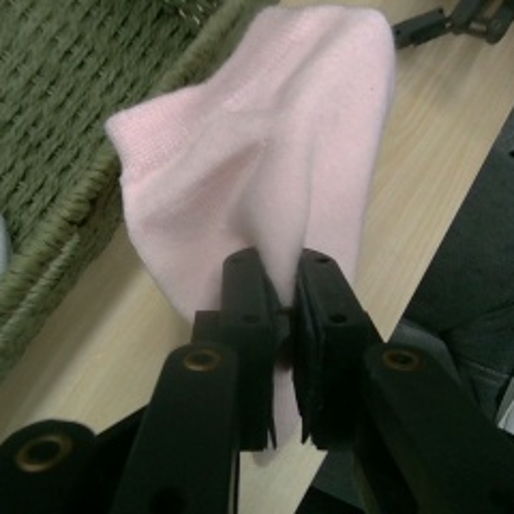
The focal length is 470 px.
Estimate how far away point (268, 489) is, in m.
0.265
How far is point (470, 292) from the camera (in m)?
0.422
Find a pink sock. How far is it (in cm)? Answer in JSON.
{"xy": [270, 161], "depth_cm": 10.1}
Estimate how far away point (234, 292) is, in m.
0.090
